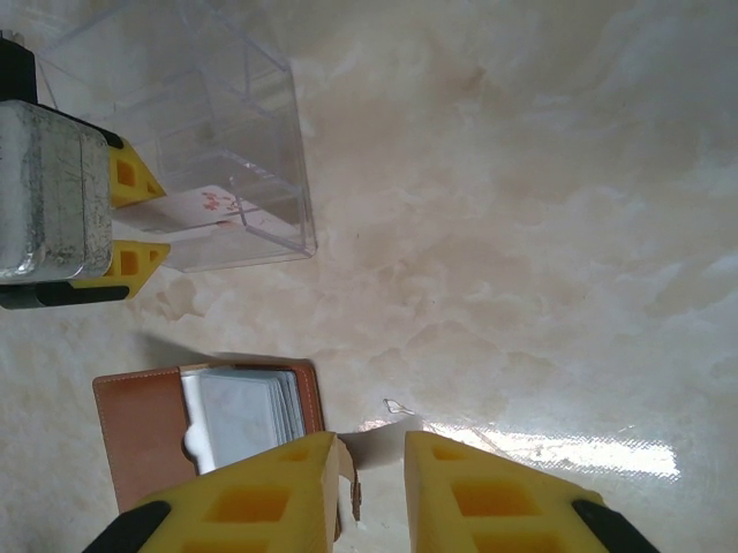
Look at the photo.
Compute the lateral displacement of the wallet at [150, 432] from the center of the fingertips. (in meters)
Answer:
Left by 0.141 meters
How far ahead of your fingertips is the wallet at [150, 432], counting only the way the gripper faces, in meters?
Answer:
0.151 meters
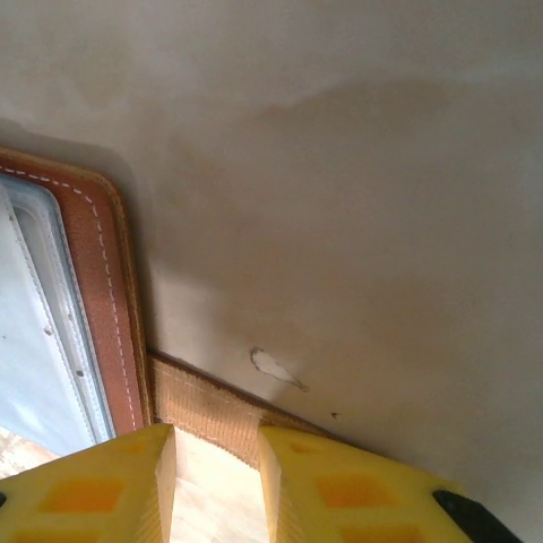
Compute the lateral displacement of the tan strap at [200, 402] from the center of the fingertips. (in meters)
Answer:
Left by 0.004 meters
How far ahead of your fingertips is the tan strap at [200, 402], counting only the way the gripper faces, in meters?
Answer:
0.006 meters
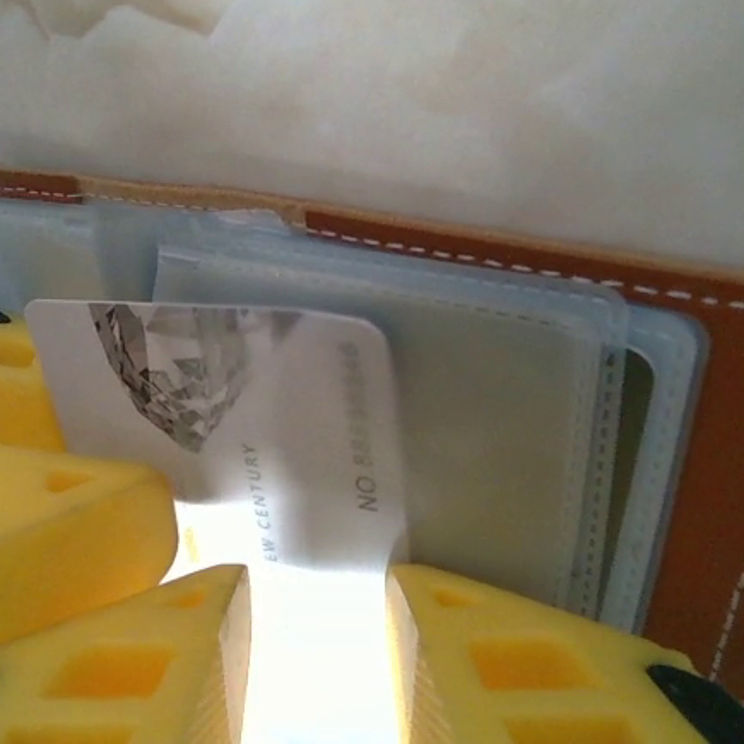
Compute the lateral displacement of the pale card at [233, 404] from the center of the fingertips. (in meters)
Answer:
Left by 0.011 meters
How far ahead of your fingertips is the pale card at [233, 404], counting only the way the gripper faces, in meters?
Answer:
0.006 meters
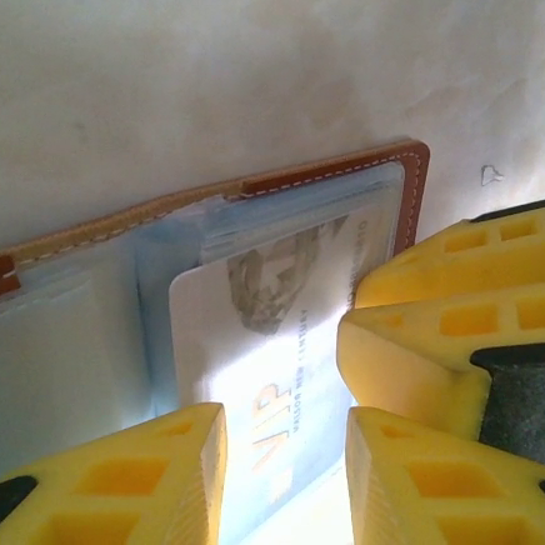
Compute the lateral displacement of the card at [248, 345] from the center of the fingertips. (in meters)
Answer:
Left by 0.008 meters
How far ahead of your fingertips is the card at [248, 345], counting only the way the gripper faces, in meters?
Answer:
0.010 meters
